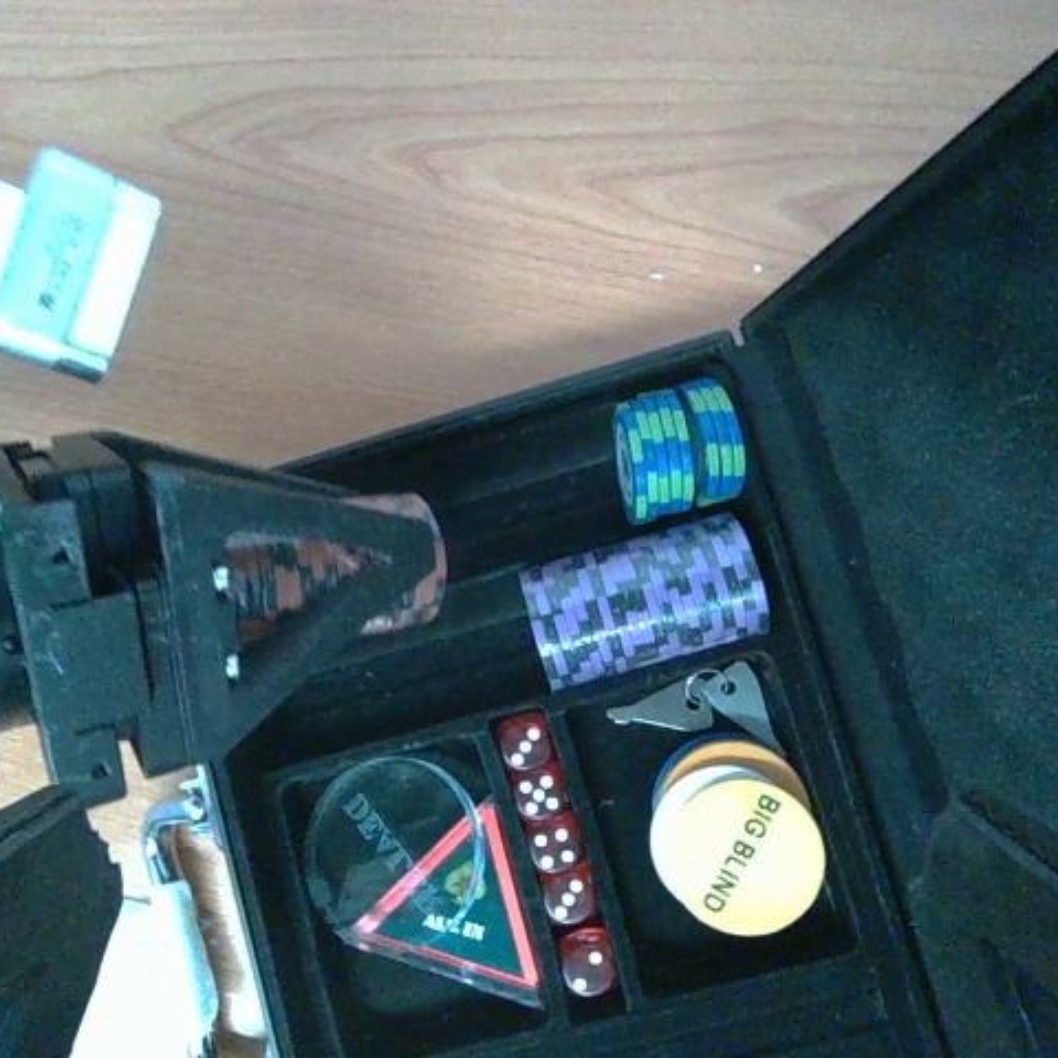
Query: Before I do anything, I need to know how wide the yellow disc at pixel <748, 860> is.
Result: 0.047 meters.
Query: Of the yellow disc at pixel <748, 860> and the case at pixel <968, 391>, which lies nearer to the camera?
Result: The case.
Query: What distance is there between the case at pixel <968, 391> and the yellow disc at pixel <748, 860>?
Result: 0.151 meters.
